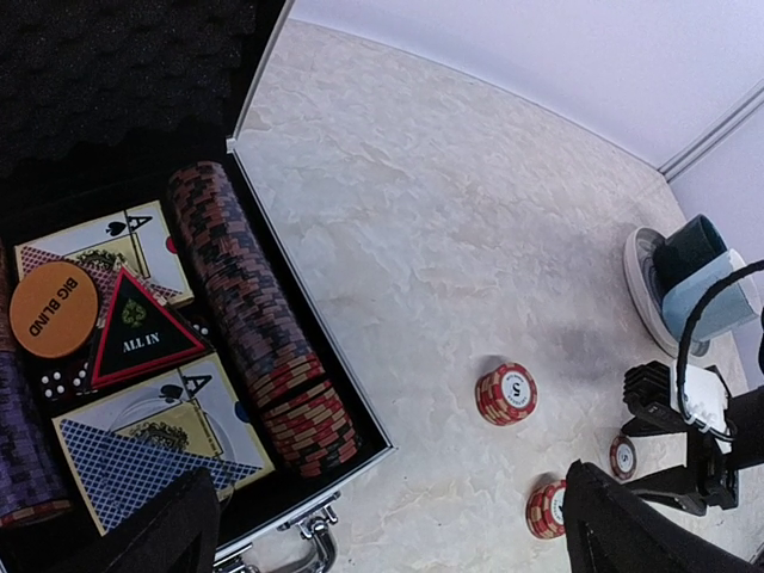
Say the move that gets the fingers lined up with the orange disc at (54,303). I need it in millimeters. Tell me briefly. Just 158 mm to the left and 10 mm up.
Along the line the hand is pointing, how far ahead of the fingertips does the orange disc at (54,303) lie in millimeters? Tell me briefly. I'd say 78 mm.
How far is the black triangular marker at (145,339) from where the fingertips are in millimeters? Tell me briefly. Looks like 147 mm.
